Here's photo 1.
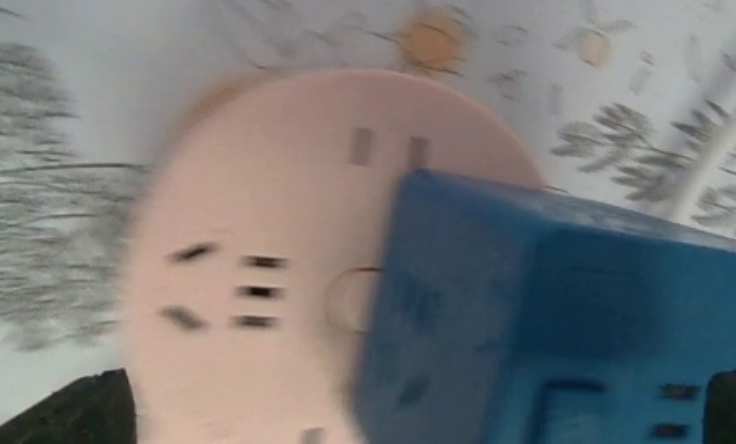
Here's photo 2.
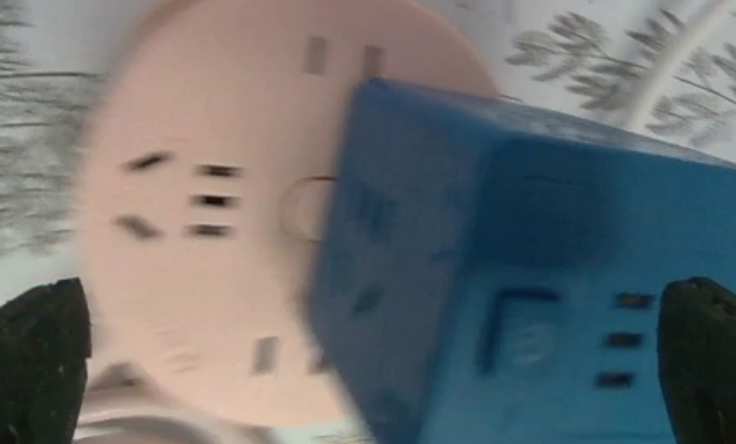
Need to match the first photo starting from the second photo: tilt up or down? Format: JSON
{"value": "up"}
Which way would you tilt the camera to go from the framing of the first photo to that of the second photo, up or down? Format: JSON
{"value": "down"}
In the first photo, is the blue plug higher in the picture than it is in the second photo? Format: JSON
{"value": "no"}
